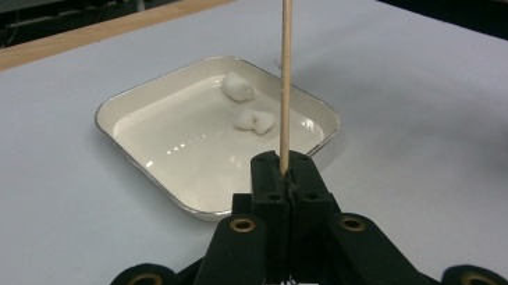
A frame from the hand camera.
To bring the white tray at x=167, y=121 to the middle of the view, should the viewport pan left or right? Left
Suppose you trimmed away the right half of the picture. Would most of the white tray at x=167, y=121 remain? Yes
